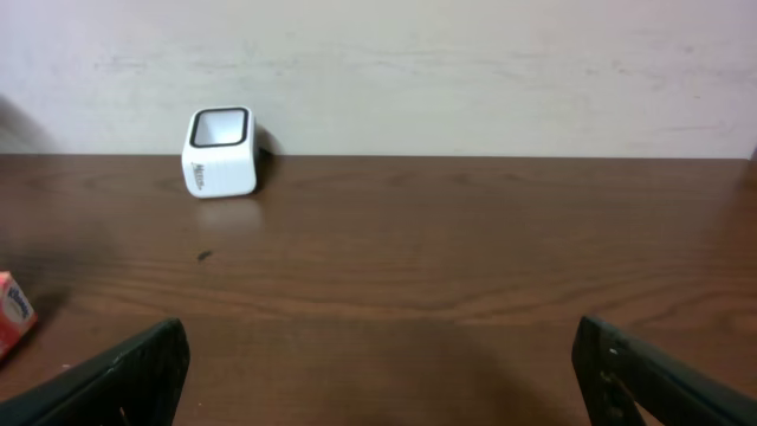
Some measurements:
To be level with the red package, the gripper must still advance 16.9 cm.
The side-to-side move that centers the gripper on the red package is 28.4 cm left.
